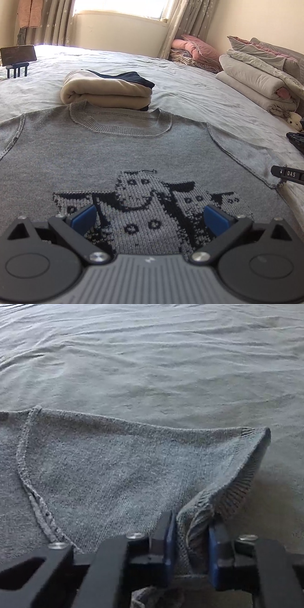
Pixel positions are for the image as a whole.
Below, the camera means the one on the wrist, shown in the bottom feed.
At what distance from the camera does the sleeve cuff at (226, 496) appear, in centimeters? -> 16.5
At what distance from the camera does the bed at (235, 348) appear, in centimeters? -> 45.3
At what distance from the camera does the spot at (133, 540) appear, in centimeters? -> 10.0
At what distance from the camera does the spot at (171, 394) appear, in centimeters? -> 33.7
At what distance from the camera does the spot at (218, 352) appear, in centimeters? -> 43.3
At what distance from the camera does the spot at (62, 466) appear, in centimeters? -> 24.7
